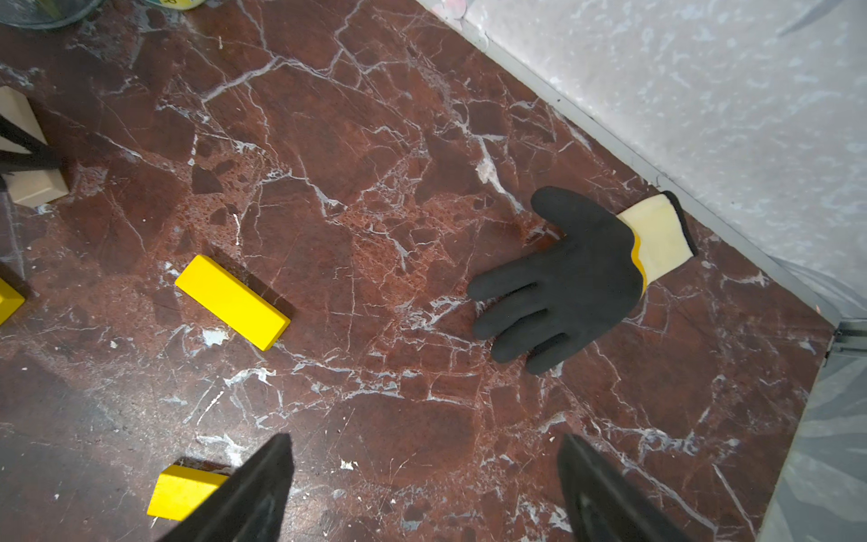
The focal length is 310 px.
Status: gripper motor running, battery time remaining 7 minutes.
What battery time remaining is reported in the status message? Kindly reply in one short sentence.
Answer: The reported battery time remaining is 7 minutes.
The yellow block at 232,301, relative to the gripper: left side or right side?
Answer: With respect to the fingers, the yellow block at 232,301 is located on the left.
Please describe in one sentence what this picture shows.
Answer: The picture shows a reddish-brown surface with pale veins, on which a dark glove with a cream cuff and several yellow blocks are lying, with blurred dark gripper fingers visible at the bottom edge.
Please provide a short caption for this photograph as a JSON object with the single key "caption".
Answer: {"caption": "A dark work glove and yellow blocks on a reddish-brown marbled surface"}
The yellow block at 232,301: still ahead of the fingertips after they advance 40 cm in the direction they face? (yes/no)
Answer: no
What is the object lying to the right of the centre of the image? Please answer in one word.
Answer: Glove
